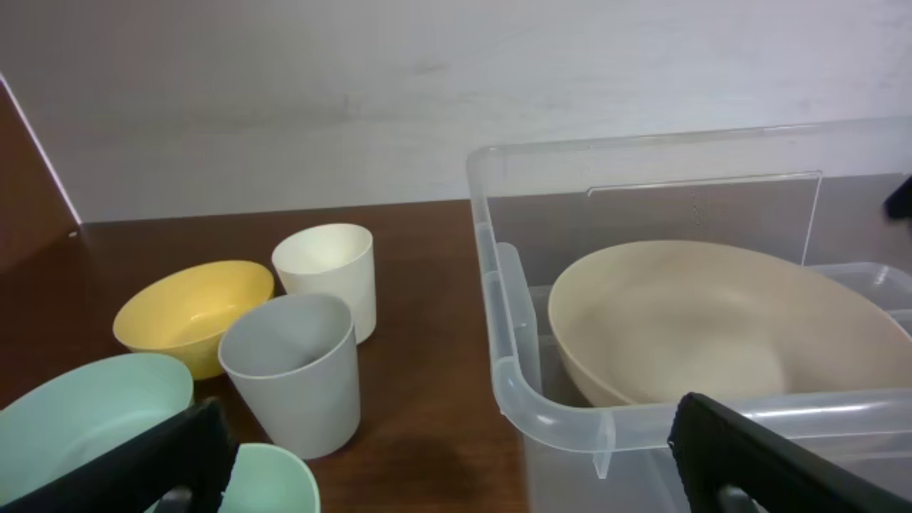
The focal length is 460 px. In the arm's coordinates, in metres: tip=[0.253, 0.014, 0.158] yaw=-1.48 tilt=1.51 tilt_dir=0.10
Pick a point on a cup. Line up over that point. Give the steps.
Cup: at (324, 257)
Going straight down, the gripper lands: below the image
Offset right in the image ≈ -0.117 m
Offset up in the image ≈ 0.262 m
Image right, in the arm's axes = (cos(yaw), sin(yaw)) = (cos(-1.48), sin(-1.48)) = (0.091, -0.996)
Image up, in the arm's axes = (-sin(yaw), cos(yaw)) = (0.996, 0.091)
Move = offset right · image right + offset up · image up = -0.117 · (0.091, -0.996) + 0.262 · (0.996, 0.091) = (0.250, 0.140) m
Goal = tip + move = (0.253, 0.014) + (0.250, 0.140) = (0.503, 0.154) m
Length of the move = √(0.250² + 0.140²) = 0.287 m
Lined up already (within 0.02 m)? 0.287 ≥ 0.02, so no
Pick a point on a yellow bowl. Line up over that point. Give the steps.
Yellow bowl: at (173, 321)
Going straight down, the gripper lands: below the image
Offset right in the image ≈ -0.257 m
Offset up in the image ≈ 0.250 m
Image right, in the arm's axes = (cos(yaw), sin(yaw)) = (cos(-1.48), sin(-1.48)) = (0.091, -0.996)
Image up, in the arm's axes = (-sin(yaw), cos(yaw)) = (0.996, 0.091)
Move = offset right · image right + offset up · image up = -0.257 · (0.091, -0.996) + 0.250 · (0.996, 0.091) = (0.226, 0.279) m
Goal = tip + move = (0.253, 0.014) + (0.226, 0.279) = (0.479, 0.293) m
Length of the move = √(0.226² + 0.279²) = 0.359 m
Lined up already (within 0.02 m)? 0.359 ≥ 0.02, so no
